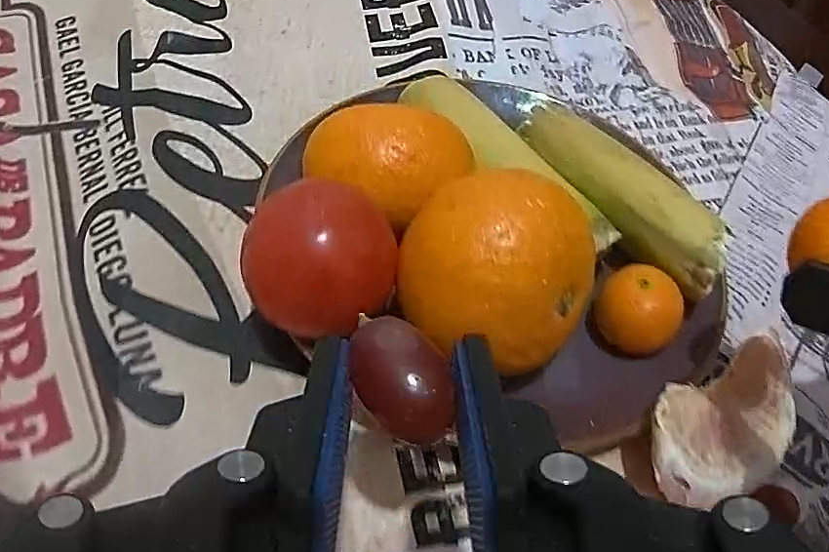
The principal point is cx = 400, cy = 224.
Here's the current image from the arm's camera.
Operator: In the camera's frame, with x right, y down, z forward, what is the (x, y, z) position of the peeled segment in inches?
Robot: 4.1, 3.1, 6.7
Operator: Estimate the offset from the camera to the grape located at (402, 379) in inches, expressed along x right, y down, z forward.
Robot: 0.0, 1.4, 4.5
